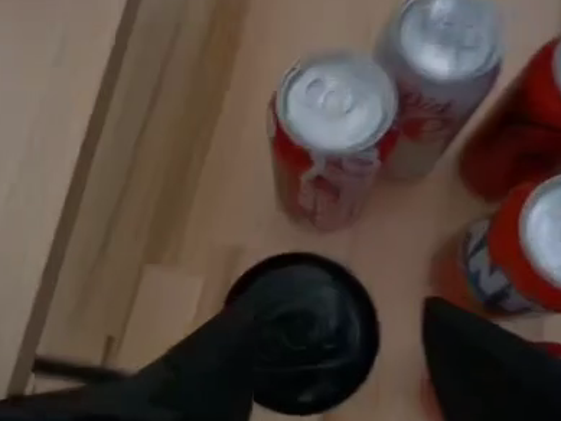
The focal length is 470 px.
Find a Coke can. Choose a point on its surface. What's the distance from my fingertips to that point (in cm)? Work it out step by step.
Where the fingertips would meet: pixel (346, 320), depth ≈ 11.0 cm
Coke can: pixel (333, 100), depth ≈ 22.4 cm
Ahead = object depth - fingertip depth = 22.4 - 11.0 = 11.4 cm
Right of the fingertips ≈ 0.5 cm
Down from the fingertips ≈ -8.6 cm
Straight-line distance = √(ahead² + right² + down²) = √(11.4² + 0.5² + (-8.6)²) = 14.3 cm
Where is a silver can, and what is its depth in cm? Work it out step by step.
Position in the image: (439, 45)
Edge pixels: (397, 85), (495, 80)
Span in pixels = √((495 - 397)² + (85 - 80)²) = 98 px
True span ≈ 4.8 cm
Depth = focal length · true span / span in pixels = 470 · 4.8 / 98 = 23.0 cm
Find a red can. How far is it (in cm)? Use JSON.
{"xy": [545, 257], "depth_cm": 20.6}
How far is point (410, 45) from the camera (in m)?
0.231
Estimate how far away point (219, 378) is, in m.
0.071
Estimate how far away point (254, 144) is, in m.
0.345
